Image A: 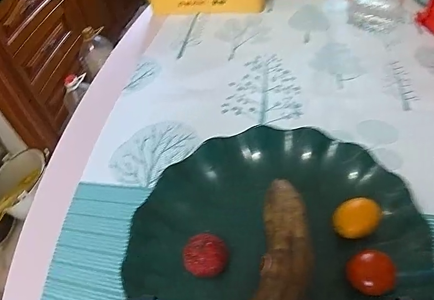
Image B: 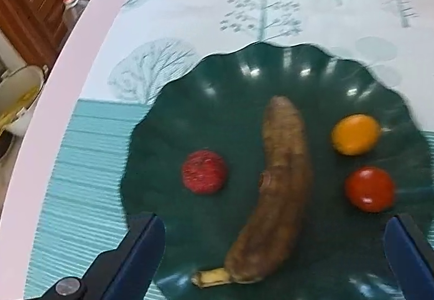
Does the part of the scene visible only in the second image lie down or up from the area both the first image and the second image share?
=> Down.
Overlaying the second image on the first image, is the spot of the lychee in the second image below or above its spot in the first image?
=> Above.
